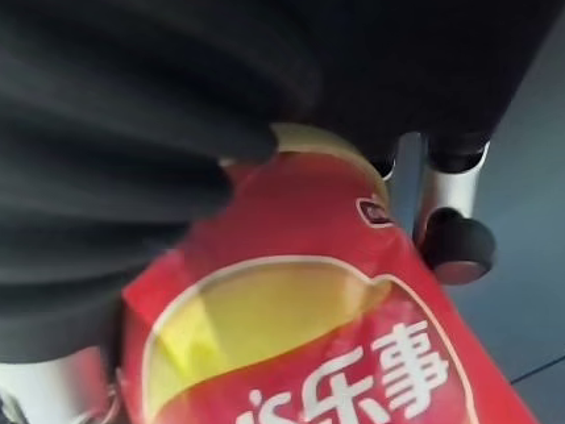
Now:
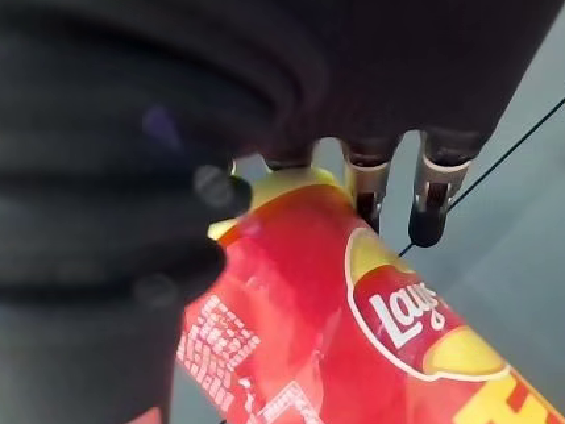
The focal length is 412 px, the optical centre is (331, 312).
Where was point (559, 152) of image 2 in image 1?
out of view
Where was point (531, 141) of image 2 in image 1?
out of view
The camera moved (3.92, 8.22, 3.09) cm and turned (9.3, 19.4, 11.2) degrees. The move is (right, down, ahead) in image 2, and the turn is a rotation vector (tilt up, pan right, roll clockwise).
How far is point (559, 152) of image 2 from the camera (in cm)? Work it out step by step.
In image 1: out of view, so can't triangulate
Depth by eye ≈ 26.9 cm
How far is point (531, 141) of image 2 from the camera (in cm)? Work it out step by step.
In image 1: out of view, so can't triangulate
Depth by eye ≈ 27.3 cm
